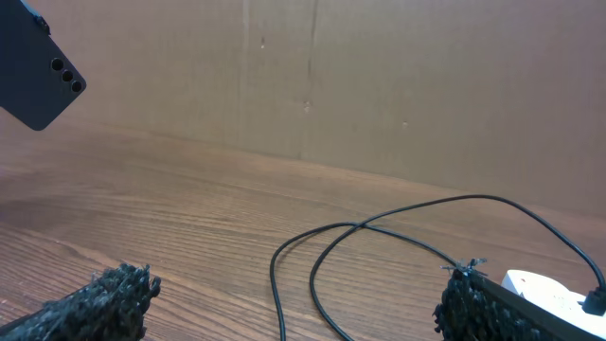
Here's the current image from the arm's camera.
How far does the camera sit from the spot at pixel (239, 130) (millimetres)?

680 millimetres

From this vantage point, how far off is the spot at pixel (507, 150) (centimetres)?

54.5 centimetres

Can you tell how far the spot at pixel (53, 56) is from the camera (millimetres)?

303 millimetres

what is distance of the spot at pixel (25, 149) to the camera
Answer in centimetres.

60.4 centimetres

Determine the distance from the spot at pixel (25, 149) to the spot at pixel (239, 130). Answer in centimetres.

42.0 centimetres

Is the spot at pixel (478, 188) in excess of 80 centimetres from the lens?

no

